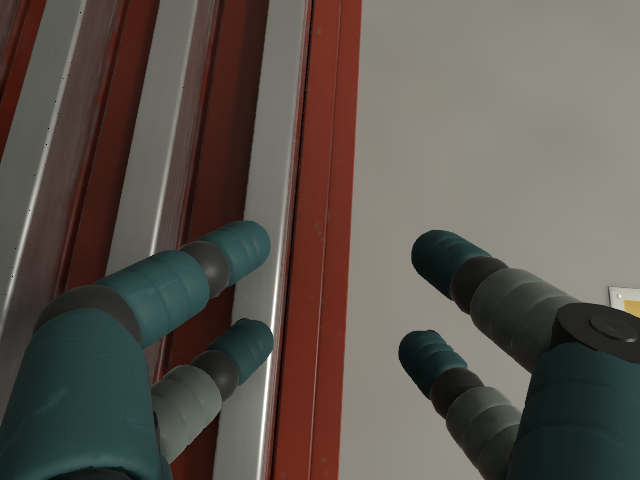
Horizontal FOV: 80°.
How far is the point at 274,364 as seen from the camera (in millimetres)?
222

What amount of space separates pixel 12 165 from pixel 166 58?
0.108 meters

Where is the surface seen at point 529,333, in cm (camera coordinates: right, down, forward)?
(4.1, 1.8, 7.5)

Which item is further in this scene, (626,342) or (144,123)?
(144,123)

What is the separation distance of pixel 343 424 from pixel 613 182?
57.9 cm

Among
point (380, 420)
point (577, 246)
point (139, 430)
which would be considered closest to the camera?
point (139, 430)

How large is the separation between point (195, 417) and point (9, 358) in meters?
0.168

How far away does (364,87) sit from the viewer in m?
0.645

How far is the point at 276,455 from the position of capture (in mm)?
220

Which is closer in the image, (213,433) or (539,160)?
(213,433)

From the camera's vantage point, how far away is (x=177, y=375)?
0.349 feet

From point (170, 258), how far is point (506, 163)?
0.649 m

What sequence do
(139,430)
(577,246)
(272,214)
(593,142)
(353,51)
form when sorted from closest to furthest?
(139,430) → (272,214) → (353,51) → (577,246) → (593,142)

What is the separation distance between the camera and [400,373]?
54.1cm

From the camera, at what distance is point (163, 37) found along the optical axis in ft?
0.788

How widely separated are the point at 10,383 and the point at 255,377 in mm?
133

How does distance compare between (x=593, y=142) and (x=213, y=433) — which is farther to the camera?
(x=593, y=142)

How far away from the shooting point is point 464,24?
68.6cm

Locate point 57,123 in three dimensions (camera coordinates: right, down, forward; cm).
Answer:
(-15.6, -6.9, 22.6)

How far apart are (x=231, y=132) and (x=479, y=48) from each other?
0.598m

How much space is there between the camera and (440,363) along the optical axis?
115 mm

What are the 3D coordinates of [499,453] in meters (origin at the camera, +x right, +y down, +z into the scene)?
(0.042, 0.050, 0.090)

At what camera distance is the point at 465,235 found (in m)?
0.594
